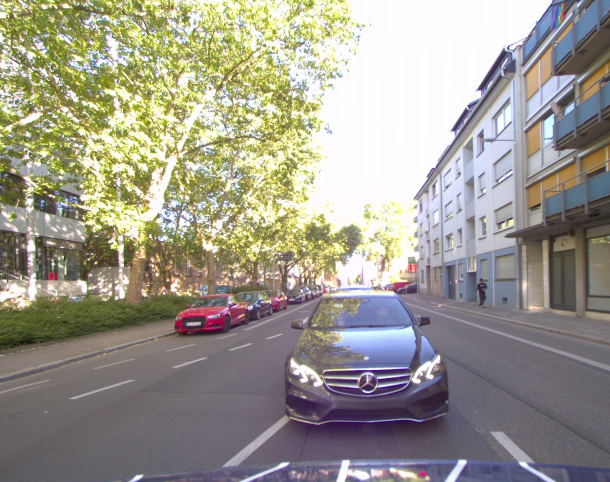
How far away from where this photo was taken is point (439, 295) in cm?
3293

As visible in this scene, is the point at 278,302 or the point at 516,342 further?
the point at 278,302

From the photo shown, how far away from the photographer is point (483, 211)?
21457mm

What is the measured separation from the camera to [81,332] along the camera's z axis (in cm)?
1174

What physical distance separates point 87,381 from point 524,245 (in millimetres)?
17776

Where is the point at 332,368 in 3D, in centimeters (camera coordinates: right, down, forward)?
(30, 133, 344)

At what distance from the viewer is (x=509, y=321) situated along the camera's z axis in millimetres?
13078

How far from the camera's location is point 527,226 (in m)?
15.9

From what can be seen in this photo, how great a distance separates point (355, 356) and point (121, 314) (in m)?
12.8

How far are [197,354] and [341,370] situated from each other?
6.98 m

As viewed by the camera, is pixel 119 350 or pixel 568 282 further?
pixel 568 282

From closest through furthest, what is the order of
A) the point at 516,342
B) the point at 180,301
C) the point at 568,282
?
1. the point at 516,342
2. the point at 568,282
3. the point at 180,301

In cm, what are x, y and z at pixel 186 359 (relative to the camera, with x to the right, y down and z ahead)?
(-287, 297, 866)

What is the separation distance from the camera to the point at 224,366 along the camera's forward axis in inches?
298

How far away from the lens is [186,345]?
1088 cm

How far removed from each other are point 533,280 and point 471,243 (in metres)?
8.62

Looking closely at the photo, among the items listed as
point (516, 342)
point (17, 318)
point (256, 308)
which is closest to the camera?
point (516, 342)

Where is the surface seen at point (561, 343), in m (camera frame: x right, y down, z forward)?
(7.16, 2.81, 8.49)

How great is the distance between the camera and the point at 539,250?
15.6 meters

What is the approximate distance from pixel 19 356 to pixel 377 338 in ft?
32.4

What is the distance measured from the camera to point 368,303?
17.5ft

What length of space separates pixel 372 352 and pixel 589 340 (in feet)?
27.4

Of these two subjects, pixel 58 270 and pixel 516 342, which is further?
pixel 58 270
